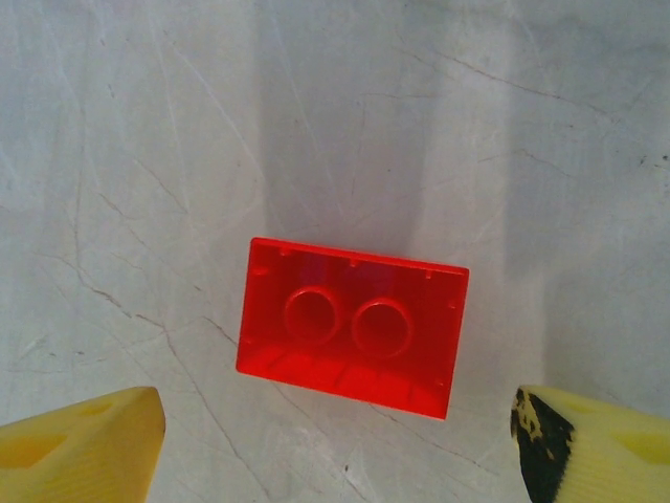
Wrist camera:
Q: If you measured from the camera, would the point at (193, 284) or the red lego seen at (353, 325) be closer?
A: Looks like the red lego seen at (353, 325).
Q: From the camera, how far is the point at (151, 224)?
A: Maybe 12.7 cm.
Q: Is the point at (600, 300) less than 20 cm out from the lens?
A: Yes
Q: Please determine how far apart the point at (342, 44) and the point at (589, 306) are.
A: Straight line: 9.2 cm.
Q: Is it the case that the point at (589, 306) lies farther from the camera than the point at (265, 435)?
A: No
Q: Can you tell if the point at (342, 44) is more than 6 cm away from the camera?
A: Yes
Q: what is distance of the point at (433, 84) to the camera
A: 10.5 cm from the camera.
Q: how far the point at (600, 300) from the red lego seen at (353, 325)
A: That's roughly 6.0 cm.
